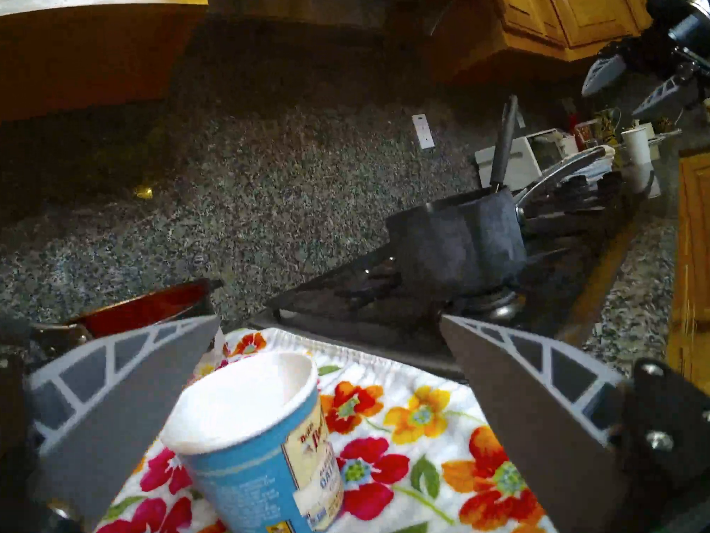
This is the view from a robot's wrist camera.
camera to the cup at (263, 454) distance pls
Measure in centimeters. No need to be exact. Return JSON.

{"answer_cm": 14}

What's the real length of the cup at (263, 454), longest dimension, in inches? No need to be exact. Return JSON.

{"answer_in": 4}

